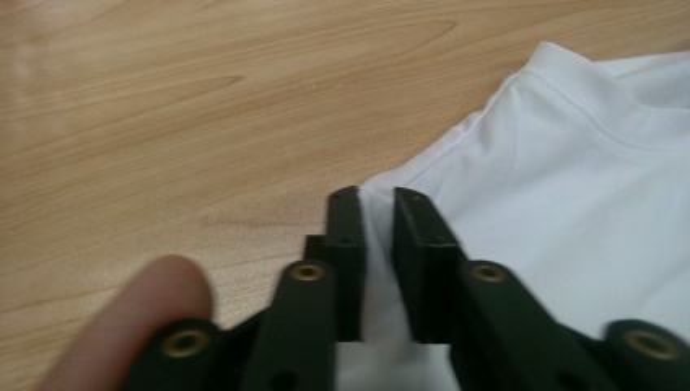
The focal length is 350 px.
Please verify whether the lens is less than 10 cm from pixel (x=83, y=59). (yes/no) no
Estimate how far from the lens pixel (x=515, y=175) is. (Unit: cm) 10.7 cm.
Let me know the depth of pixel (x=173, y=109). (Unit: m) Roughly 0.136 m.
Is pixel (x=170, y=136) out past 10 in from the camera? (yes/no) no
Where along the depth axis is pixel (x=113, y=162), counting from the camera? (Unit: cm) That's 12.6 cm.
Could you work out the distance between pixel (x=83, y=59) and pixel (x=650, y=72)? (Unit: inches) Somewhere around 9.3 in.
